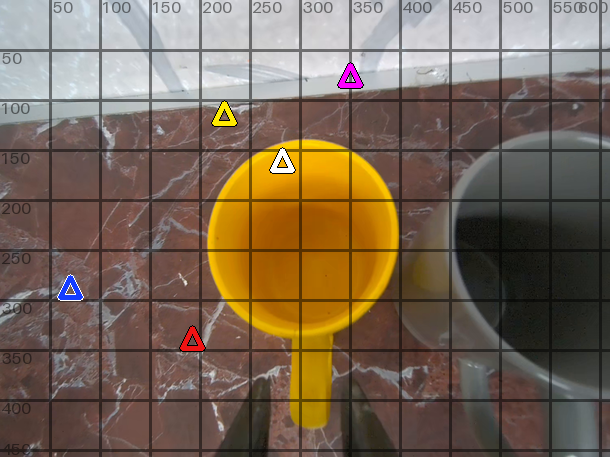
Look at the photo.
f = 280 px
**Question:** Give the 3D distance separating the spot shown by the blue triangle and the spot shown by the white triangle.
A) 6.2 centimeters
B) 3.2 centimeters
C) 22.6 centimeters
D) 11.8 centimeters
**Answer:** C

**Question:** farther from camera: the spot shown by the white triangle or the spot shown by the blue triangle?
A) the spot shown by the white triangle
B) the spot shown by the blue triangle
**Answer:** B

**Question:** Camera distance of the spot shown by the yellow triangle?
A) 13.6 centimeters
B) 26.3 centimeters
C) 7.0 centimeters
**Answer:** B

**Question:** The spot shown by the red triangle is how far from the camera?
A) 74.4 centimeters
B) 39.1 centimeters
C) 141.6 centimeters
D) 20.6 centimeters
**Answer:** D

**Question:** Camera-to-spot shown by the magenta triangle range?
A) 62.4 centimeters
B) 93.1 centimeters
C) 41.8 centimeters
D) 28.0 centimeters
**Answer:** D

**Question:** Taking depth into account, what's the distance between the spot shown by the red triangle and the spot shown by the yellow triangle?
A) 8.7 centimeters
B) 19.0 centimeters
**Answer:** B

